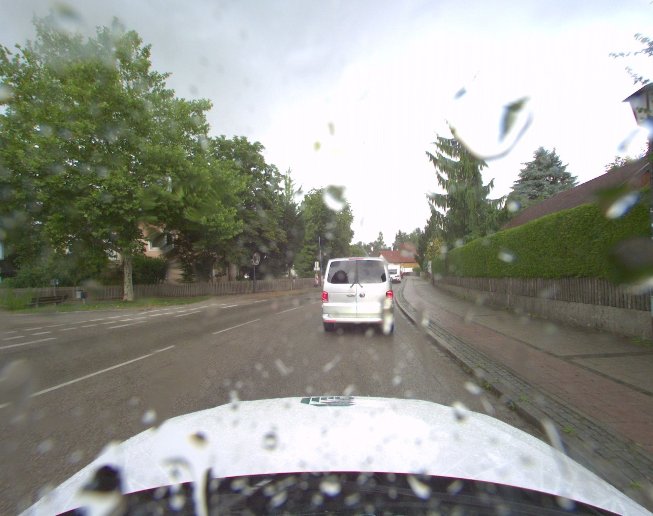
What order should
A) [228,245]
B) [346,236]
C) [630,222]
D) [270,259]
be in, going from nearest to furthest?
[630,222] → [228,245] → [270,259] → [346,236]

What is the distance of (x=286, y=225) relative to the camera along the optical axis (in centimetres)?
2696

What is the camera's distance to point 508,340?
6.37 m

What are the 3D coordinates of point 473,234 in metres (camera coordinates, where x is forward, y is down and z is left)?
(19.52, -1.33, -8.65)

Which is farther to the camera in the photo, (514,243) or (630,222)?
(514,243)

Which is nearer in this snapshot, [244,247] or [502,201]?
[502,201]

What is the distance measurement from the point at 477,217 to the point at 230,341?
1775 cm

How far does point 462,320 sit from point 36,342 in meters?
10.9

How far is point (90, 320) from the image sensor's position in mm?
11869

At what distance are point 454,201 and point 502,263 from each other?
10096 mm

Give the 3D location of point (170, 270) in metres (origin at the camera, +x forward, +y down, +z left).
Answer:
(25.87, 1.04, 12.48)

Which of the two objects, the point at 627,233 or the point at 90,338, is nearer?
the point at 627,233

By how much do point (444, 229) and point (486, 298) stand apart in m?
10.9

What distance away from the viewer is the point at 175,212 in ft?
60.0

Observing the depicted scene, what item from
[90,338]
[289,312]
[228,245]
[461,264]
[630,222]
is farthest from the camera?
[228,245]

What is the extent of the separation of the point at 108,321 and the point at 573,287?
47.8 feet

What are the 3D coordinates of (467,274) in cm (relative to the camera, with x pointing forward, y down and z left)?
(1534, 77, -658)

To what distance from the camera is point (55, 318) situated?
521 inches

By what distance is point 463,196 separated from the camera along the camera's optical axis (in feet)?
60.4

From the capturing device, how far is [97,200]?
1398 centimetres

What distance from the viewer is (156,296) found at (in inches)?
912

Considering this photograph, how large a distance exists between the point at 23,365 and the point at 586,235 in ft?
36.5

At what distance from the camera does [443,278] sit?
893 inches
